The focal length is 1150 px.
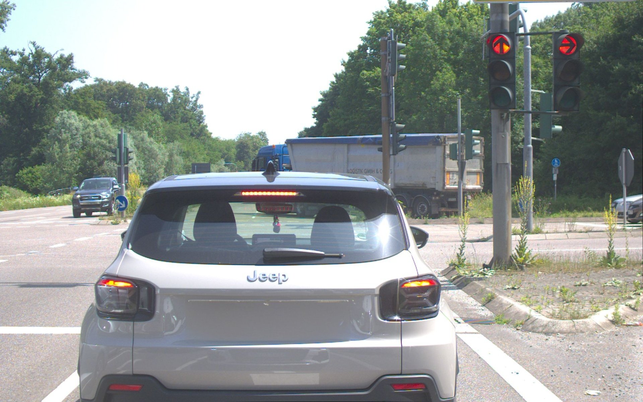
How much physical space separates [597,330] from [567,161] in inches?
1830

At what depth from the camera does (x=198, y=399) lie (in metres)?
4.95

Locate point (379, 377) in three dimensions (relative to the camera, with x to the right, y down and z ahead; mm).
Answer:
(257, 766, 4916)

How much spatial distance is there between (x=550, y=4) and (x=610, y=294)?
5.13m

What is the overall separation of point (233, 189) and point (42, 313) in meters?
8.22

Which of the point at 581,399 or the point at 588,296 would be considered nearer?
the point at 581,399

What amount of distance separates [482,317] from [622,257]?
9.05 m

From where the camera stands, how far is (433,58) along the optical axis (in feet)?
229

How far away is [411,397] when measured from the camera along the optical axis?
195 inches

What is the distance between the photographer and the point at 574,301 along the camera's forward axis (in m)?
12.8

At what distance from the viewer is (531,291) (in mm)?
14278

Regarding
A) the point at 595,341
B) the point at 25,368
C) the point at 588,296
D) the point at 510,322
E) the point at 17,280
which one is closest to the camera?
the point at 25,368

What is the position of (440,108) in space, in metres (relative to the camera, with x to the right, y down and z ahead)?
(7.30, -5.28, 68.88)

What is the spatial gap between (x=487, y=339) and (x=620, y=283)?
14.2ft

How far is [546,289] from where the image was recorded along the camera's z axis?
47.5ft

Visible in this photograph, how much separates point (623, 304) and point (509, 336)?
206 cm

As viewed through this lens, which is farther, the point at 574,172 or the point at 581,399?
the point at 574,172

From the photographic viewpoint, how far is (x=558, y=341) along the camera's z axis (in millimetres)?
10819

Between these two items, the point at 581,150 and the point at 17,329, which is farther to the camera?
the point at 581,150

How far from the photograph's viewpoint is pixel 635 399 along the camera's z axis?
7998mm

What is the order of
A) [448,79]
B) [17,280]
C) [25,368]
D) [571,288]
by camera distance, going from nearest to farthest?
[25,368]
[571,288]
[17,280]
[448,79]

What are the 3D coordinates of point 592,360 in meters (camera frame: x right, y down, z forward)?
(2.31, 1.37, 9.68)

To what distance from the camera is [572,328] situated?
1114 cm
